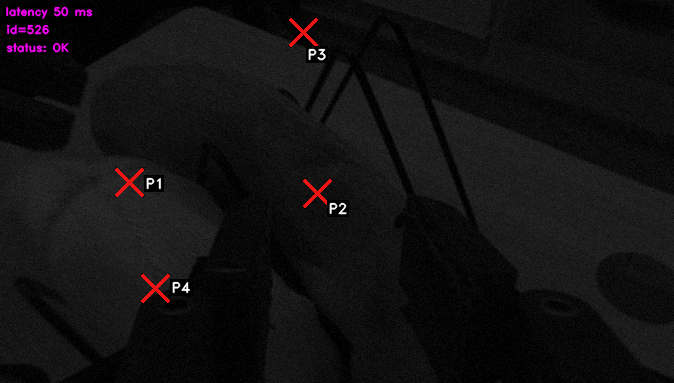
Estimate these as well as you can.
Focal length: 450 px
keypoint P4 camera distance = 10.5 cm
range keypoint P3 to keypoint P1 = 139.4 cm
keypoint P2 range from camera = 13.3 cm
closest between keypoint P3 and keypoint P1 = keypoint P1
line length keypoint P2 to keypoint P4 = 5.2 cm
